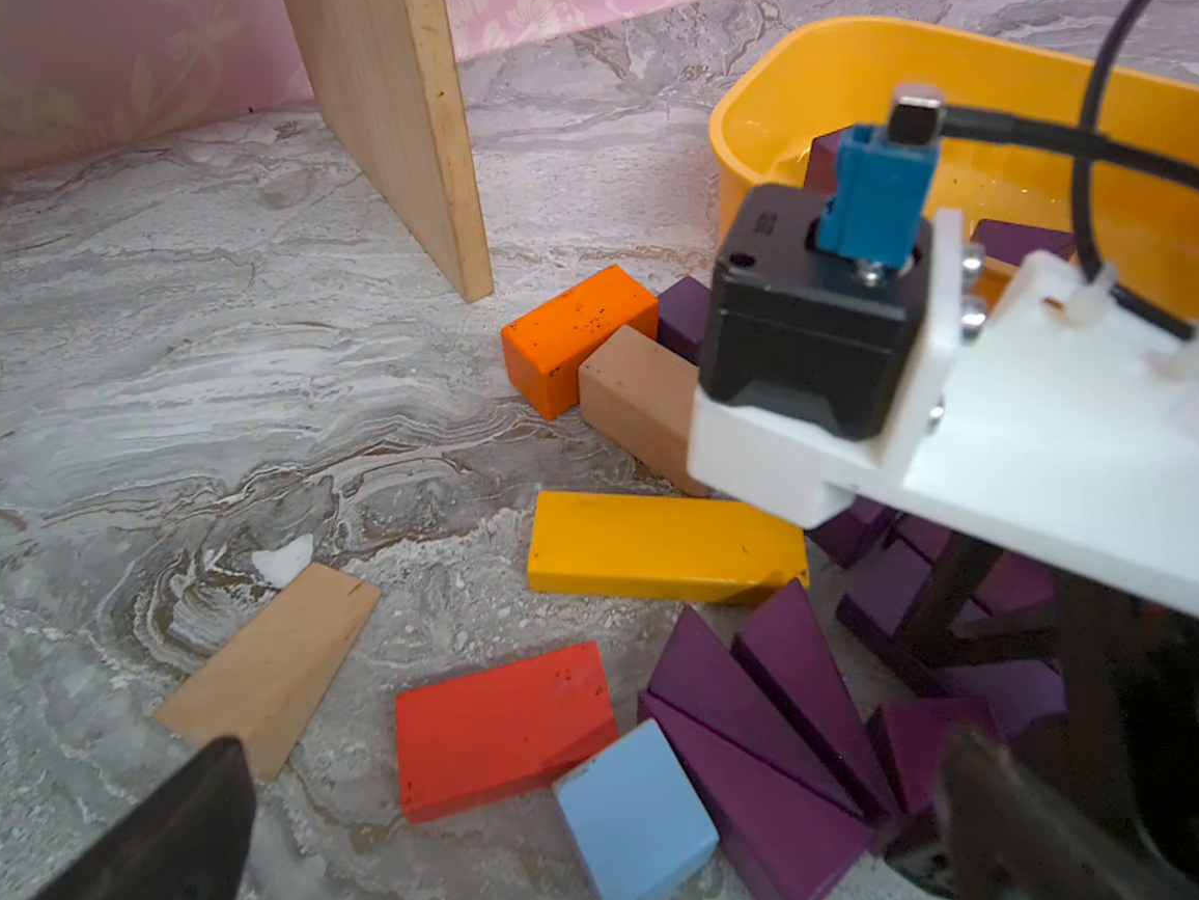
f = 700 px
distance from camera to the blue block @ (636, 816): 168mm
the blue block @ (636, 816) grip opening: 30mm
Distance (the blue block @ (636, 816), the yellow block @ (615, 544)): 78mm
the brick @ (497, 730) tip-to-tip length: 60mm
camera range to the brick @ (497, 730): 195mm
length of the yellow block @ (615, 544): 89mm
